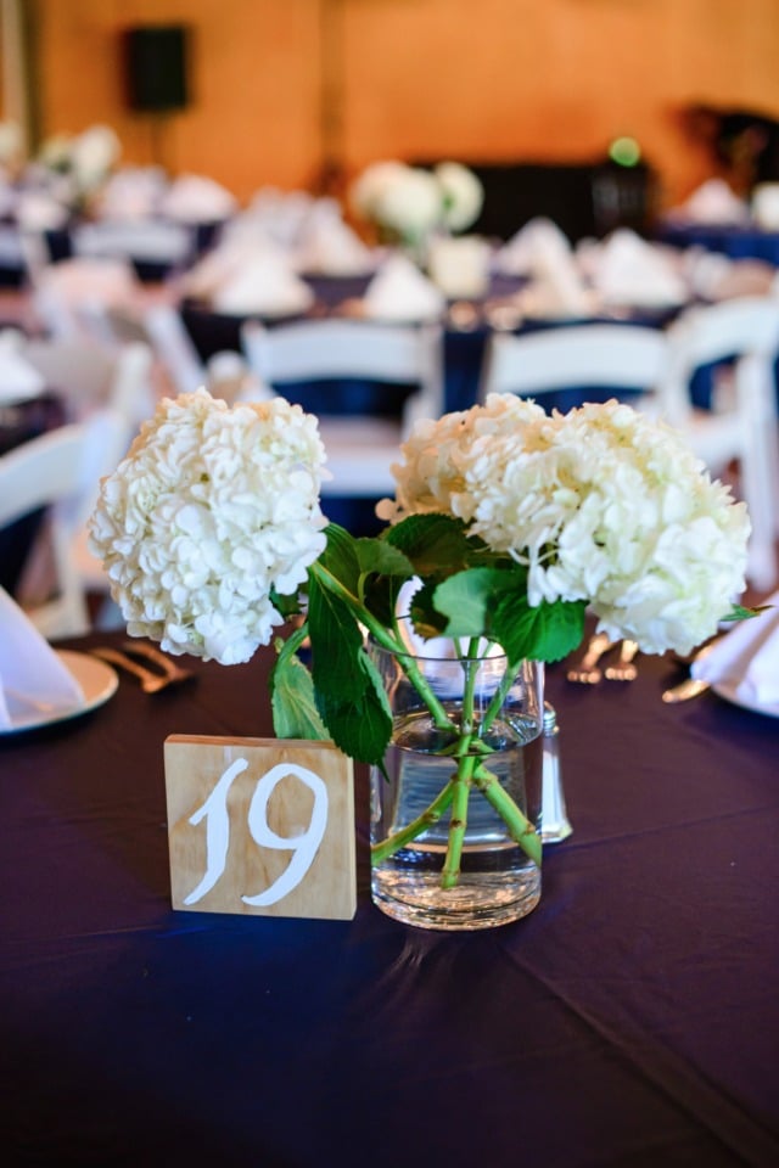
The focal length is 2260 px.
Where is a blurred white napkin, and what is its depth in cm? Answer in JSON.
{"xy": [263, 288], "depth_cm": 425.8}
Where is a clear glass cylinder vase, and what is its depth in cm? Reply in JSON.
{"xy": [458, 787], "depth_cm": 140.0}
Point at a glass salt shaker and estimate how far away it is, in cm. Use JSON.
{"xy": [553, 784], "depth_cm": 154.5}
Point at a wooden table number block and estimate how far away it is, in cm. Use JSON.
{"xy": [259, 826], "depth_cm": 143.8}
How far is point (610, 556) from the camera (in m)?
1.29
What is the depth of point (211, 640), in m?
1.33
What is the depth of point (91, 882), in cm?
151.8
